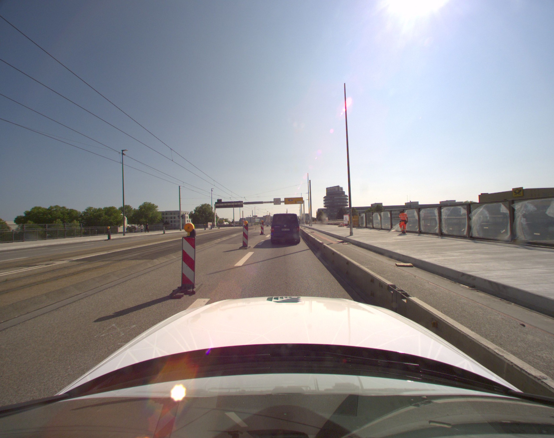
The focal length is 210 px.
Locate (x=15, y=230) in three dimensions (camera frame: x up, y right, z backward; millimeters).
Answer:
(-1260, -26898, -20975)

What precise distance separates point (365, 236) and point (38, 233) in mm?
34169

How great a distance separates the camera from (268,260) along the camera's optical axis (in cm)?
777

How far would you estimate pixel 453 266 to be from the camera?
18.5 feet

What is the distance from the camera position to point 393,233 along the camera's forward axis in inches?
604

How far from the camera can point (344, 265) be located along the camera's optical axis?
5.52 m

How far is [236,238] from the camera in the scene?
1750cm

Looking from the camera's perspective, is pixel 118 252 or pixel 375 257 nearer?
pixel 375 257

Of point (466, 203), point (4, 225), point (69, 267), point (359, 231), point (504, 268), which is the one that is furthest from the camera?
point (4, 225)

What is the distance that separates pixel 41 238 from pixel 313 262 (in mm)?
32532

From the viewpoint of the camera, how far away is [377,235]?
14.6 metres

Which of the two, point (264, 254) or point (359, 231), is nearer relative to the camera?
point (264, 254)

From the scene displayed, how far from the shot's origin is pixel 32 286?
4.49 m

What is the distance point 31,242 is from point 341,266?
32.1 metres

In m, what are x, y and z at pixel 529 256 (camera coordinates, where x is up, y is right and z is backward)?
(-1.12, 7.35, -6.13)

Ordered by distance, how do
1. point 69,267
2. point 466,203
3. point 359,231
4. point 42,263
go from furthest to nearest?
point 359,231 > point 466,203 > point 42,263 > point 69,267

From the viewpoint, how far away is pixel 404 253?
7.78 meters

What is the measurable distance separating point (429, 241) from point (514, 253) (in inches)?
142

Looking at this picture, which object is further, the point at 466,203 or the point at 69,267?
the point at 466,203

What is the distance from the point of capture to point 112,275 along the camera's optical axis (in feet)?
17.8

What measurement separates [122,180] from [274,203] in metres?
41.3

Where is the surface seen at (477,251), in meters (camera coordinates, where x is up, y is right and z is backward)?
(-1.17, 7.00, -7.38)

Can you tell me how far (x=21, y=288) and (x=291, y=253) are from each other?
7798mm
